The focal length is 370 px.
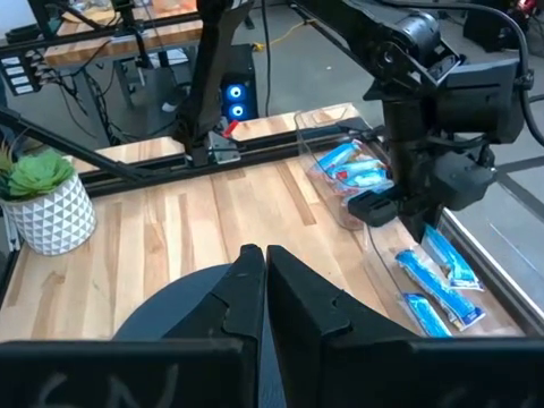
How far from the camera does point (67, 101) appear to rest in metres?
1.72

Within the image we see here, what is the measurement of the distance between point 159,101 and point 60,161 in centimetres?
211.6

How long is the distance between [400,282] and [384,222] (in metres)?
0.16

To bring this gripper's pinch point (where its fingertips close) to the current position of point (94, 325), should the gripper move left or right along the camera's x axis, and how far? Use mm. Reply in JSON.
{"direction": "left", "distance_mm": 261}

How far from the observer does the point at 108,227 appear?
2.203ft

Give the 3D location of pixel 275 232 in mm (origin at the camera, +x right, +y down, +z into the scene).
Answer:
(5, 50, 645)

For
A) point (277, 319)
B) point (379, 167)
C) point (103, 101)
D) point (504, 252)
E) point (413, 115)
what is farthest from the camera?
point (103, 101)

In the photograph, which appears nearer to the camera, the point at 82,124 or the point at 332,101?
the point at 82,124

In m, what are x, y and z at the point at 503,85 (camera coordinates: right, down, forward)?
(0.213, -0.110, 0.360)

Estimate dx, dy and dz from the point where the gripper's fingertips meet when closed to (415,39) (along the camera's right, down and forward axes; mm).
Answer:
(142, -182, 270)

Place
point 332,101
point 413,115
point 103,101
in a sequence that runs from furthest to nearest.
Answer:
point 332,101, point 103,101, point 413,115

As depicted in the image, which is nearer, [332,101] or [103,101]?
[103,101]

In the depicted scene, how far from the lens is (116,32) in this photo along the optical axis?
1514mm

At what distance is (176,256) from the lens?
614 millimetres

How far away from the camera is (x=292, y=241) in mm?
628

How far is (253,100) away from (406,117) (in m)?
1.88

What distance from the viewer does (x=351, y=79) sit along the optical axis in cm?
299.0

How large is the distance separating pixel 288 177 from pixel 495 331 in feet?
1.38

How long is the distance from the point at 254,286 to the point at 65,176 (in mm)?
605

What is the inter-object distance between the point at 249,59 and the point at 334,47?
1.66 meters

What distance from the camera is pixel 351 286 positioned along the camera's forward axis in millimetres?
559

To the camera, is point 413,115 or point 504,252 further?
point 504,252

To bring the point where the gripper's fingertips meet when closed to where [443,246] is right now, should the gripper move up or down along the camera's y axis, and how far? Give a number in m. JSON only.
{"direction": "down", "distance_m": 0.039}

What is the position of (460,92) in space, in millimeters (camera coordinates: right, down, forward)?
(185, -110, 380)

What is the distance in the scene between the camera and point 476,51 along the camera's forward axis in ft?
10.63

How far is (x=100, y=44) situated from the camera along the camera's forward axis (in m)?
1.47

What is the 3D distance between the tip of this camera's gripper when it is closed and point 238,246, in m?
0.52
